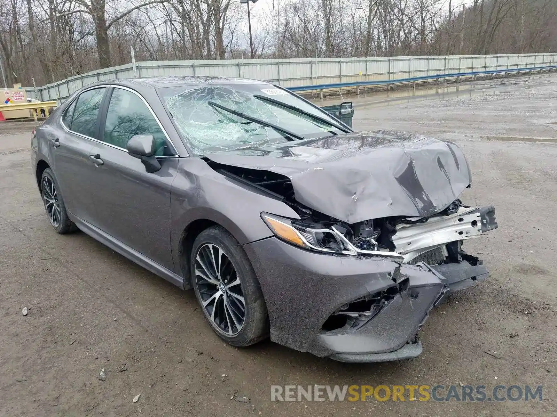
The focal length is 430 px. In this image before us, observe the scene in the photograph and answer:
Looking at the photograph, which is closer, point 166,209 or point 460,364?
point 460,364

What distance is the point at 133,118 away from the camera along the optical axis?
142 inches

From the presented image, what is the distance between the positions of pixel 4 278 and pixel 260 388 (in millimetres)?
2864

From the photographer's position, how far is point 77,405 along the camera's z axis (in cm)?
239

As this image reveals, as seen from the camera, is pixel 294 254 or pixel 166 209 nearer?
pixel 294 254

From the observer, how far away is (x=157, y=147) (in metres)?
3.23

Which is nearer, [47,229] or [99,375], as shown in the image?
[99,375]

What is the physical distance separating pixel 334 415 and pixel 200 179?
1624 mm

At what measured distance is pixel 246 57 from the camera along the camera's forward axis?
46.2 meters

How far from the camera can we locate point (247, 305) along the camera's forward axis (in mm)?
2566

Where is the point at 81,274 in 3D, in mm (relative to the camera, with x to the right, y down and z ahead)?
(-1820, 610, 3980)

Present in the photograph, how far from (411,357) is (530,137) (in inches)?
384

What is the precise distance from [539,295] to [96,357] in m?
3.24

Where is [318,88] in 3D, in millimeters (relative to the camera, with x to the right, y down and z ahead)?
(2225, -6794, 24250)

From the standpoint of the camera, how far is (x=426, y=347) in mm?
2760

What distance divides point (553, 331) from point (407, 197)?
1388mm

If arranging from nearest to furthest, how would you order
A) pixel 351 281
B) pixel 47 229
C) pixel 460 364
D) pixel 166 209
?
pixel 351 281 → pixel 460 364 → pixel 166 209 → pixel 47 229

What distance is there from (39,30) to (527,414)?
39.1 metres

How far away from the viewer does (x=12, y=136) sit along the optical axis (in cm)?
1545

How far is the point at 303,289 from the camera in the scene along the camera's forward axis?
2.29 metres

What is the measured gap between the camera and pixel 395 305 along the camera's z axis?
2.27 m

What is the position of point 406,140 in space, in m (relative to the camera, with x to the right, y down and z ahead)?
(0.99, -0.53, 3.31)

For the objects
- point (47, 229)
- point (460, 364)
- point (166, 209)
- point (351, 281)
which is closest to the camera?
point (351, 281)
